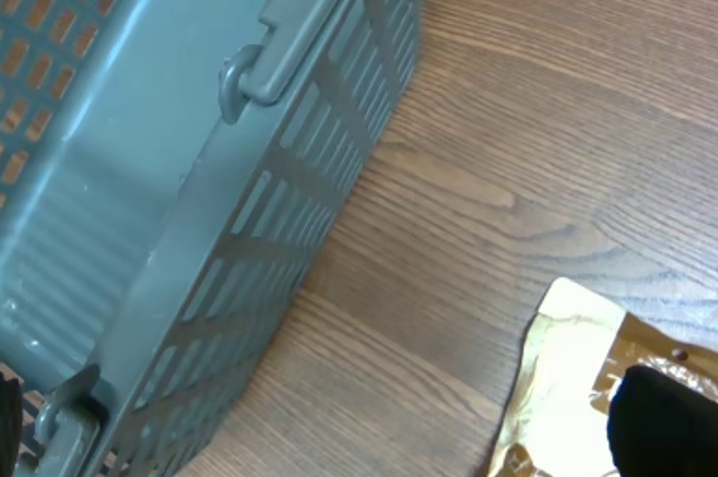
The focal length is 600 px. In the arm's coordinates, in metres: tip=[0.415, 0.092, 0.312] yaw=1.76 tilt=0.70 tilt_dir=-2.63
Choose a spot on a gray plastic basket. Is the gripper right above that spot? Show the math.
Gray plastic basket: pixel (26, 196)
Going straight down, the gripper lands at: (421, 331)
Error right in the image ≈ -0.299 m
Error up in the image ≈ 0.098 m
Image right, in the arm's axes = (cos(yaw), sin(yaw)) = (cos(1.76), sin(1.76)) = (-0.188, 0.982)
Image up, in the arm's axes = (-sin(yaw), cos(yaw)) = (-0.982, -0.188)
Move = error right × image right + error up × image up = -0.299 × (-0.188, 0.982) + 0.098 × (-0.982, -0.188) = (-0.040, -0.312) m
Goal = tip + move = (0.415, 0.092) + (-0.040, -0.312) = (0.375, -0.220) m
Length of the move = √((-0.040)² + (-0.312)²) = 0.315 m
Lined up (within 0.02 m)? 0.315 ≥ 0.02, so no
